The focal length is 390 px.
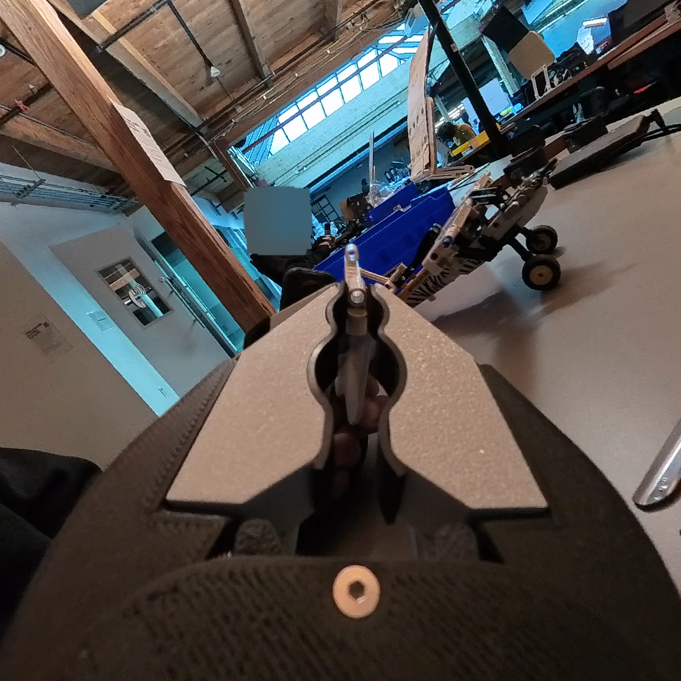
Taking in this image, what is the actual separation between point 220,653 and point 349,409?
0.392 feet

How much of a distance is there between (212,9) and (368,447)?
5362mm

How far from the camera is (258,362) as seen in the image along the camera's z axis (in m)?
0.096

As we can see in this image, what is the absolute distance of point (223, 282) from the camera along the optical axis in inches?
81.15

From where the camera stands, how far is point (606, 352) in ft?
0.720

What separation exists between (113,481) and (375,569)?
0.047 meters

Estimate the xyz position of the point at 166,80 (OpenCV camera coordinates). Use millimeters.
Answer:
(-2079, -3153, 4694)

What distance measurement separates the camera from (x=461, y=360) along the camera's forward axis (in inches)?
3.71

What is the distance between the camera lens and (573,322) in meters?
0.265

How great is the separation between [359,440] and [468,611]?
22.0cm

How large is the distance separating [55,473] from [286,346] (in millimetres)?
373

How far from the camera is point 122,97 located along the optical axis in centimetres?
444.7

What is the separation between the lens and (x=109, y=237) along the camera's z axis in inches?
190.76

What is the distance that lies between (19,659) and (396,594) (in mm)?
46

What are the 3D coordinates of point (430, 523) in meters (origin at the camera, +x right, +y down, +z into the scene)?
(0.017, 0.033, 0.071)

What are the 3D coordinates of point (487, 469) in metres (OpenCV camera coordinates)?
(0.027, 0.023, 0.070)

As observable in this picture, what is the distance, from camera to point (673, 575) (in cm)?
12.1

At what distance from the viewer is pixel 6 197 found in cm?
405.0
